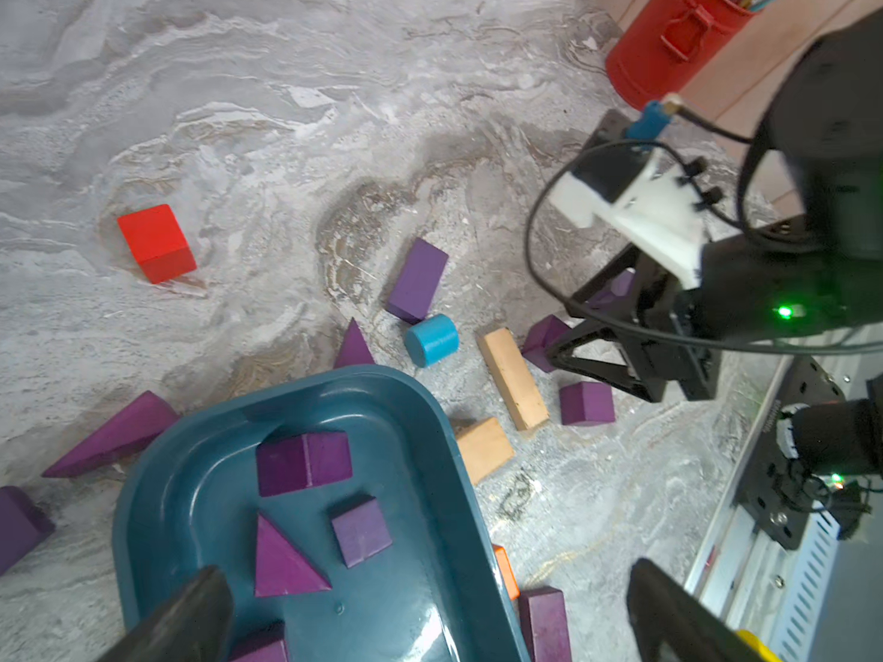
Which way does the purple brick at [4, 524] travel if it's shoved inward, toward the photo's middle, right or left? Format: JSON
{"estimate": "right"}
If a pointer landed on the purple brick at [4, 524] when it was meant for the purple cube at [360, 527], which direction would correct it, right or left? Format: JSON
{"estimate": "right"}
